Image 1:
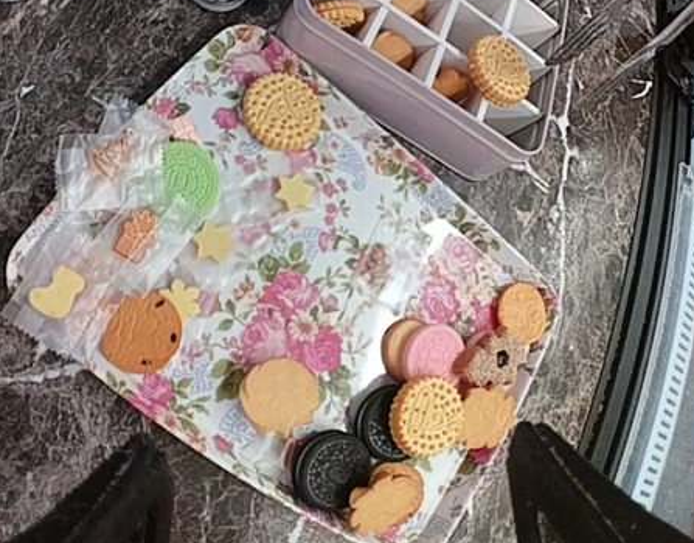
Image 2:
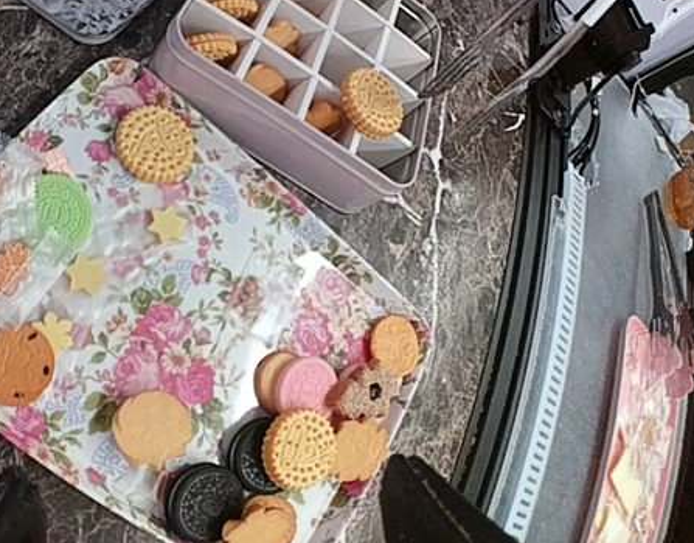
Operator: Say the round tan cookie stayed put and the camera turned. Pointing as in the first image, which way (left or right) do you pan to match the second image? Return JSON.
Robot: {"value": "right"}
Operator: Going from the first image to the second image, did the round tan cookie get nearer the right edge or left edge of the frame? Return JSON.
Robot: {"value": "left edge"}
